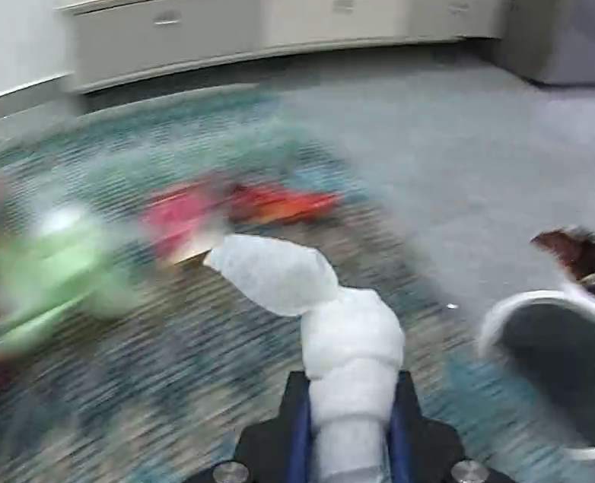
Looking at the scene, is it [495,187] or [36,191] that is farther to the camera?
[495,187]

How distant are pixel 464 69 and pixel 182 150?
6.228ft

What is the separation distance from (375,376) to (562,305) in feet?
1.894

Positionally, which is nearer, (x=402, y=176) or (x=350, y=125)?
(x=402, y=176)

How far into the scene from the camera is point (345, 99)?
157.9 centimetres

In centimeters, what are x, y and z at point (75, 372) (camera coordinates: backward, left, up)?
(-23.3, 12.6, -7.1)

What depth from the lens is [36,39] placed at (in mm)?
1381

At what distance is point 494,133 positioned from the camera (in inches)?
58.21

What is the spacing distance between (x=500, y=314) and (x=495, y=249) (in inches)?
21.28

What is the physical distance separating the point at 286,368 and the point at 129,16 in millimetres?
1352

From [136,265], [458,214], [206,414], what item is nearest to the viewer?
[206,414]

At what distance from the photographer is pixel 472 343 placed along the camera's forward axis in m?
0.255

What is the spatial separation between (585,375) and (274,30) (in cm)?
141.6

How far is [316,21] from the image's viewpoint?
155.5 centimetres

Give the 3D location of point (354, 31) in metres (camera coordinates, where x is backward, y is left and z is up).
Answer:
(-1.648, -0.199, 0.802)

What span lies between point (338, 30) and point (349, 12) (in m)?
0.079

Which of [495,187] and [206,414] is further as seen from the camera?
[495,187]

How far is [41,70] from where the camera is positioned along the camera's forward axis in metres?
1.468

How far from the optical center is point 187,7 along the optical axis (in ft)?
4.310

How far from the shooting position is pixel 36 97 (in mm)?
1509

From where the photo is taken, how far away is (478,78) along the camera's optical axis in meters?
1.870

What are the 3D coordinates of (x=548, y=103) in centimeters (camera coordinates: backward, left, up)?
(-176.9, -107.7, 62.2)

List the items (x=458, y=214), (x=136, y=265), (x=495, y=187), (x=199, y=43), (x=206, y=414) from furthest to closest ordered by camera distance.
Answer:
(x=199, y=43)
(x=495, y=187)
(x=458, y=214)
(x=136, y=265)
(x=206, y=414)
